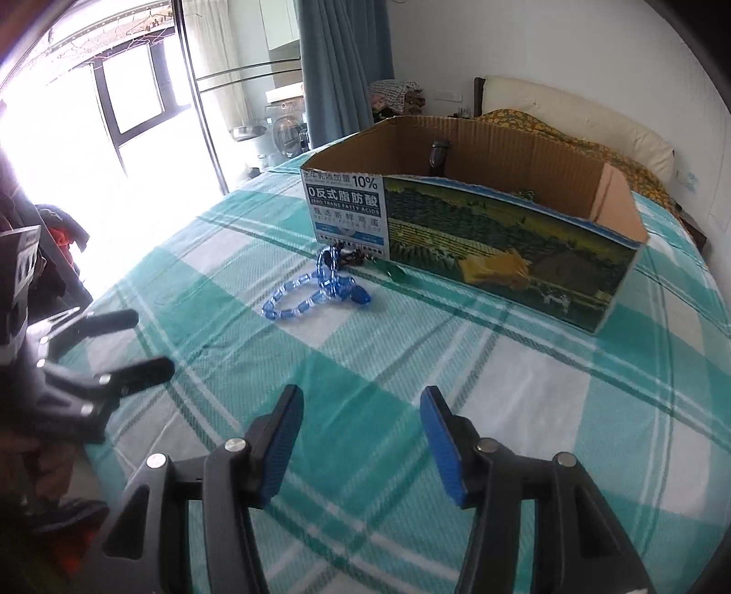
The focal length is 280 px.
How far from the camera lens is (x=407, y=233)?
208mm

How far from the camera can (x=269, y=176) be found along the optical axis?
459mm

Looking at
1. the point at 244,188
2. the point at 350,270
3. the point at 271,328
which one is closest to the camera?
the point at 271,328

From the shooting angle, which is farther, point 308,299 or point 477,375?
point 308,299

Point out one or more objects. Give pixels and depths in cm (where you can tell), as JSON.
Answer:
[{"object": "box", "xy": [498, 256], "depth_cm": 17.5}, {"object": "bracelet", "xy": [297, 306]}]

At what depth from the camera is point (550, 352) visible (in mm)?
162

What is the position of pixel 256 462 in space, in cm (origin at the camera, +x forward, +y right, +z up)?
(7.0, -3.0, -4.3)

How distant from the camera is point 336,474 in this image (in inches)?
5.17

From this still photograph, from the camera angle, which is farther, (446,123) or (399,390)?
(446,123)

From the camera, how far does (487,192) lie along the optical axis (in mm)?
147

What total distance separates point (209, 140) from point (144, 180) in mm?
1584

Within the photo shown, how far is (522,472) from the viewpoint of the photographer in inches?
2.52

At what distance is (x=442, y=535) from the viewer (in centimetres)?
10.2

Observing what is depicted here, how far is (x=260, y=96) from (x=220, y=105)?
1.422 ft

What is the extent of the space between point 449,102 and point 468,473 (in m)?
2.699

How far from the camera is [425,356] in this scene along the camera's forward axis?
175mm

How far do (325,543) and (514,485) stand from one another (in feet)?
0.337

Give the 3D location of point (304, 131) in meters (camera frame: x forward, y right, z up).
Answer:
(1.654, -0.400, 1.311)
